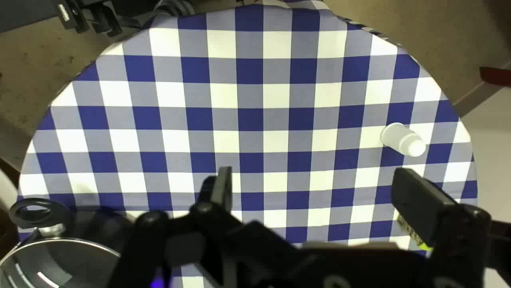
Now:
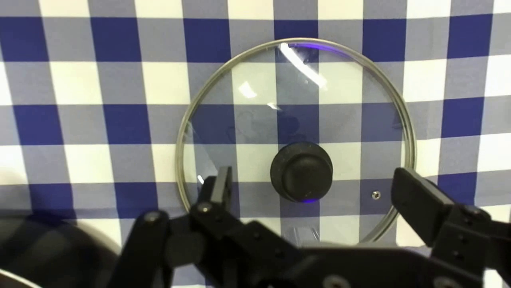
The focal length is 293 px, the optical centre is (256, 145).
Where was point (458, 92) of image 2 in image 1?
[344, 147]
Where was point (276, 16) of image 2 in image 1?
[239, 107]
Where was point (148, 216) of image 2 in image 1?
on the gripper
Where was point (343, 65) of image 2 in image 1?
[278, 132]
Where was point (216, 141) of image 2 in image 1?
[205, 171]
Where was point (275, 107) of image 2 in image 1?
[239, 154]
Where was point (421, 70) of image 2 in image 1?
[323, 135]
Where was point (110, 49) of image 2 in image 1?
[144, 123]
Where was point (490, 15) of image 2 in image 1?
[363, 107]
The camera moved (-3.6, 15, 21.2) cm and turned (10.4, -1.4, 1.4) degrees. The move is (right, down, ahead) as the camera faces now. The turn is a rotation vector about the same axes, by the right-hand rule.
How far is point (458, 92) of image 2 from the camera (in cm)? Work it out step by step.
Same point in image 1: (344, 147)
Lens distortion: small
Corrected for the turn = (344, 147) rotated by (-10.4, 1.4, -1.4) degrees = (354, 199)
Parallax in y = 199 − 92 = 107 px
Pixels from centre = 199 − 145 = 54 px
Depth = (focal length × move down − pixels from centre × move ahead) ÷ parallax = (293 × 15 − 54 × 21.2) ÷ 107 = (4395 − 1144.8) ÷ 107 = 3250.2 ÷ 107 = 30.4 cm
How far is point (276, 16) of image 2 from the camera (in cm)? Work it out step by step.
Same point in image 1: (239, 107)
Lens distortion: small
Corrected for the turn = (239, 107) rotated by (-10.4, 1.4, -1.4) degrees = (246, 161)
Parallax in y = 161 − 16 = 145 px
Pixels from centre = 161 − 145 = 16 px
Depth = (focal length × move down − pixels from centre × move ahead) ÷ parallax = (293 × 15 − 16 × 21.2) ÷ 145 = (4395 − 339.2) ÷ 145 = 4055.8 ÷ 145 = 28.0 cm
